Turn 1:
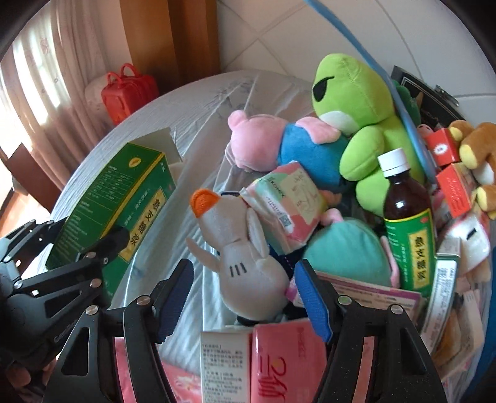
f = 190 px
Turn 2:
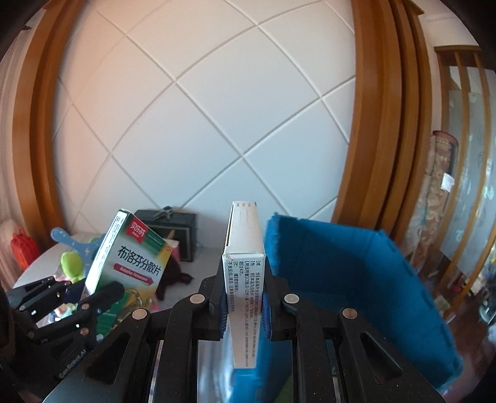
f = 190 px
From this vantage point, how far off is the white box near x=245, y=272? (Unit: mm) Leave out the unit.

88

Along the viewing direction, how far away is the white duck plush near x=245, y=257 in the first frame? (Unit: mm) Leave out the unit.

134

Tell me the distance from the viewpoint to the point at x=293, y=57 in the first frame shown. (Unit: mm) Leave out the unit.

487

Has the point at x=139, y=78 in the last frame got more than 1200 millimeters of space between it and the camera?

No.

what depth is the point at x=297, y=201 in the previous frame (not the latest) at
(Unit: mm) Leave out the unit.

164

